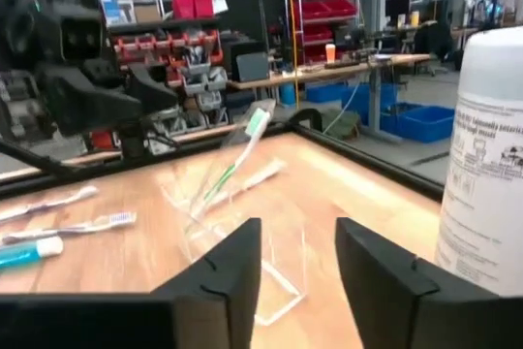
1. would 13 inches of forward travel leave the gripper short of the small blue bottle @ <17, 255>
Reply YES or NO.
NO
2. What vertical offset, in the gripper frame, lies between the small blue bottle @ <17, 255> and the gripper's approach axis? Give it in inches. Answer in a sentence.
In the wrist camera image, the vertical offset of the small blue bottle @ <17, 255> from the gripper's pointing line is 6.8 inches down.
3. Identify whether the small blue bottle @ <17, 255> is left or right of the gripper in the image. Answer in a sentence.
The lateral correction needed for the small blue bottle @ <17, 255> is to the left.
